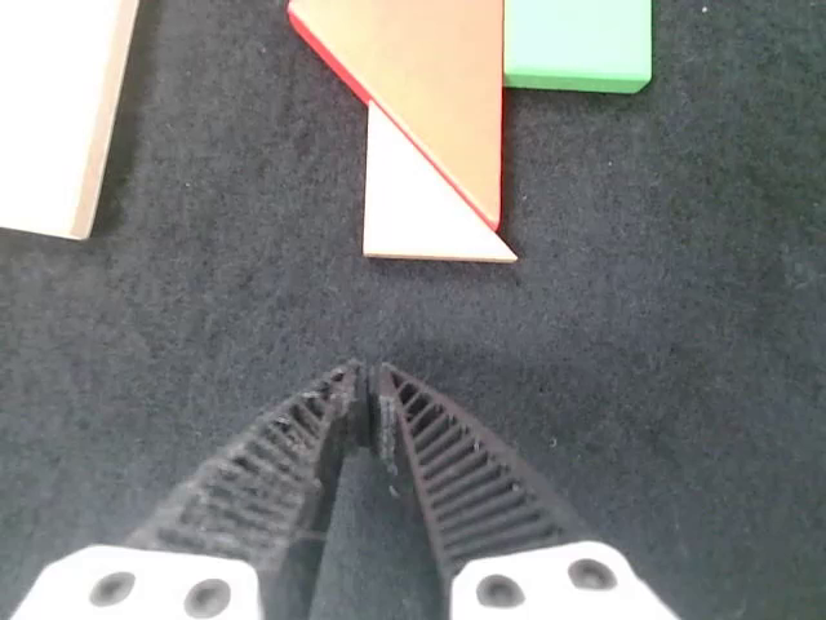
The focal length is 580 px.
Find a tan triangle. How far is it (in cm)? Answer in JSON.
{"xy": [417, 218], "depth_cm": 13.2}
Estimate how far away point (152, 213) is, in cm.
13.6
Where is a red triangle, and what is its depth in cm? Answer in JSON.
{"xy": [422, 58], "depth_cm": 13.4}
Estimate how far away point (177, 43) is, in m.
0.139
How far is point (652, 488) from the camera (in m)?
0.137
